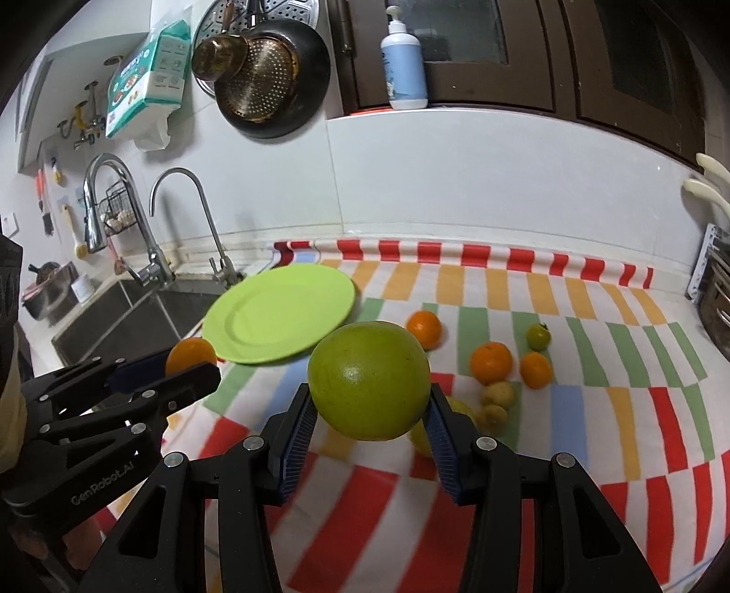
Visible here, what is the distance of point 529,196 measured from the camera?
349mm

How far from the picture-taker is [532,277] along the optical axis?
15.14 inches

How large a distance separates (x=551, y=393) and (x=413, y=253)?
0.995 feet

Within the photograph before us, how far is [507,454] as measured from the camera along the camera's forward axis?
6.7 cm

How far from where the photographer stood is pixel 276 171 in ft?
1.459

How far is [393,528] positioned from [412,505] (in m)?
0.023

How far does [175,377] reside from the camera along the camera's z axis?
0.115 meters

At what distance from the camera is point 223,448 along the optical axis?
0.218 m

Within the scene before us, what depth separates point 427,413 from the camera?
0.343 ft

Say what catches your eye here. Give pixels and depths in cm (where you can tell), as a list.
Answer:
- pump bottle (404,64)
- strainer (269,87): 30.4 cm
- large green fruit (368,386): 9.1 cm
- green plate (278,319): 36.5 cm

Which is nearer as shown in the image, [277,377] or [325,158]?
[277,377]

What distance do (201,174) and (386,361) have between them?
630 mm

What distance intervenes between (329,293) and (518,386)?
0.272m

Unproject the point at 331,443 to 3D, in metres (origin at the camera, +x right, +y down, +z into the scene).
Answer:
(-0.033, 0.111, 0.221)

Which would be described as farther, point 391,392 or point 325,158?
point 325,158

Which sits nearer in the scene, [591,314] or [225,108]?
[591,314]

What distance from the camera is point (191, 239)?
61.5 centimetres

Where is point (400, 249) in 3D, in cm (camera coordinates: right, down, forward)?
(5.1, -10.5, 45.0)
